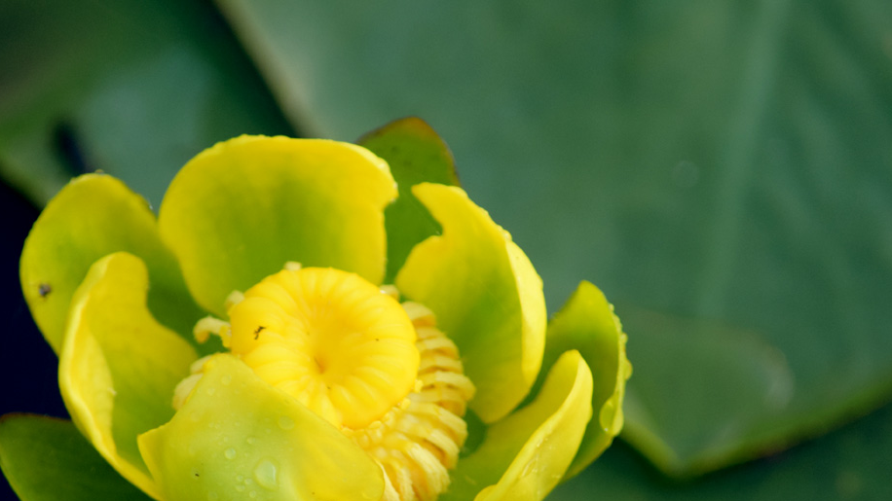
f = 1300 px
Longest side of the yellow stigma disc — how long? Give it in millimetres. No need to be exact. 15
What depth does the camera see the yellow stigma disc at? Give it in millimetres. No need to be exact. 105
